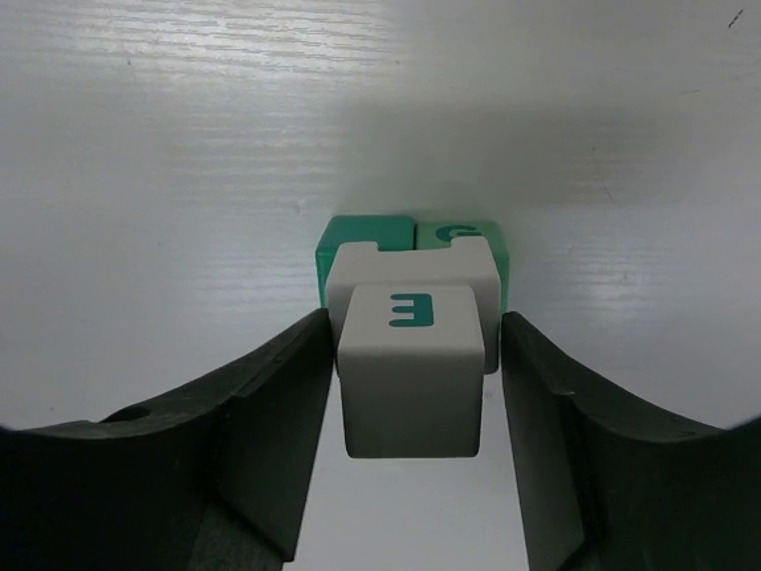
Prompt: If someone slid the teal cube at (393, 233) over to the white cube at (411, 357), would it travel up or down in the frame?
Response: Down.

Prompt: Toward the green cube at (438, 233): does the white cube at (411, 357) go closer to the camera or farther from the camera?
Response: Farther.

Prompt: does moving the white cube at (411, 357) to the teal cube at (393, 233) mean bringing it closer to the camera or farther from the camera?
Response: Farther.

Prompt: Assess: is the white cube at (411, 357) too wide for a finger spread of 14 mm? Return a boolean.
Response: True

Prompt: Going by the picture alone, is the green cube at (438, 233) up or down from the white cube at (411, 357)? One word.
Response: Up.

